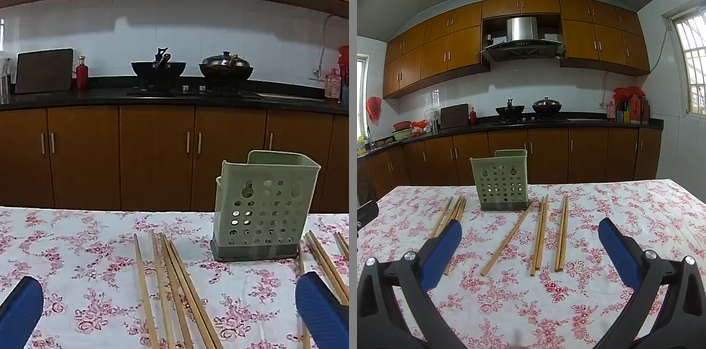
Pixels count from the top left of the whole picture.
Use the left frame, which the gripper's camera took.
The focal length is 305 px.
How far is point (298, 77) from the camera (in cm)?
198.2
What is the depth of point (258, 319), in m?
0.307
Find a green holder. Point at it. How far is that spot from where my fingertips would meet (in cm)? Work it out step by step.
Where the fingertips would meet: at (169, 269), depth ≈ 13.1 cm
Green holder: at (262, 210), depth ≈ 39.2 cm
Ahead = object depth − fingertip depth = 39.2 − 13.1 = 26.1 cm
Right of the fingertips ≈ 12.4 cm
Down from the fingertips ≈ -0.7 cm
Total distance = √(ahead² + right² + down²) = √(26.1² + 12.4² + (-0.7)²) = 28.9 cm
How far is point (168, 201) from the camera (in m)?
1.676
